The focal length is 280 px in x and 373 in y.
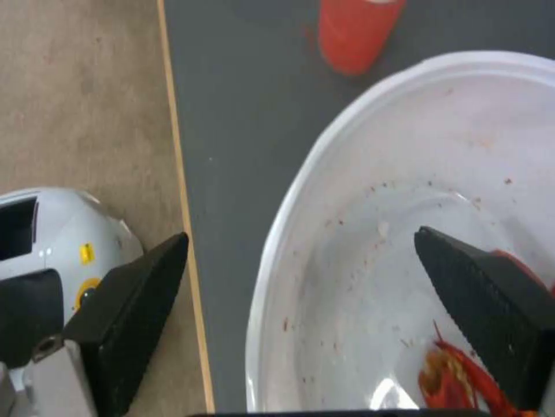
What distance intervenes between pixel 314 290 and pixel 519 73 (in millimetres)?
156

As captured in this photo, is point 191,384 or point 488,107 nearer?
point 488,107

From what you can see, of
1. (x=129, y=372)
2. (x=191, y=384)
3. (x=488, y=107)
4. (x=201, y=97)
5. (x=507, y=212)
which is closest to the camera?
(x=129, y=372)

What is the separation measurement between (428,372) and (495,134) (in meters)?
0.124

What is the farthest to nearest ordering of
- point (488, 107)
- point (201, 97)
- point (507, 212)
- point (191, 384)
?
1. point (191, 384)
2. point (201, 97)
3. point (507, 212)
4. point (488, 107)

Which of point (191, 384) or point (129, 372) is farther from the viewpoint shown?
point (191, 384)

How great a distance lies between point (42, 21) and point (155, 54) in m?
0.505

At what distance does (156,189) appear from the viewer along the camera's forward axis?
1.054 m

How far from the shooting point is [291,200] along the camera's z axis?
0.131m

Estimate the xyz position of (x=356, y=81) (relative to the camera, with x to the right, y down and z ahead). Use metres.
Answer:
(0.069, -0.085, 0.246)

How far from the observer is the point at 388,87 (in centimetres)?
14.0

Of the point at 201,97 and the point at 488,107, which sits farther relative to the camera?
the point at 201,97

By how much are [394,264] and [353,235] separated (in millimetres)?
36

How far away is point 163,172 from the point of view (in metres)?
1.064

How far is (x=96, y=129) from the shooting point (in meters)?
1.092

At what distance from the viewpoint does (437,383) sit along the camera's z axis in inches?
7.21

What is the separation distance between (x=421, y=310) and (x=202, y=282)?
0.169 meters

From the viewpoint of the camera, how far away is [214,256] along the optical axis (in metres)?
0.220

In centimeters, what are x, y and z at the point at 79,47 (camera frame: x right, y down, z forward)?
(-82.3, -50.4, 115.0)

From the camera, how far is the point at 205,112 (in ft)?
0.788

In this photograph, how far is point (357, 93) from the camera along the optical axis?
24.4 cm

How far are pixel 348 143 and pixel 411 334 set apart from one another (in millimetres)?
131

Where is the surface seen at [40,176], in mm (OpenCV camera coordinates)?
(-912, -97, 1065)
